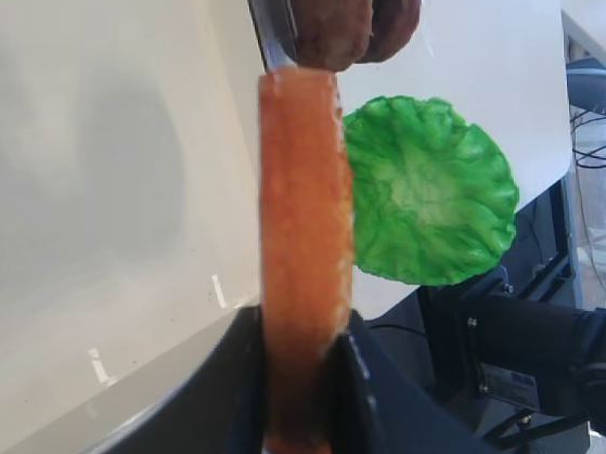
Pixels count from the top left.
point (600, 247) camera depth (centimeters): 273.1
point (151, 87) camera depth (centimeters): 26.9
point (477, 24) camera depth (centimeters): 46.6
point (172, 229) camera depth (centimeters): 28.6
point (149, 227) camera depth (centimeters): 27.7
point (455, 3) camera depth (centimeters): 44.0
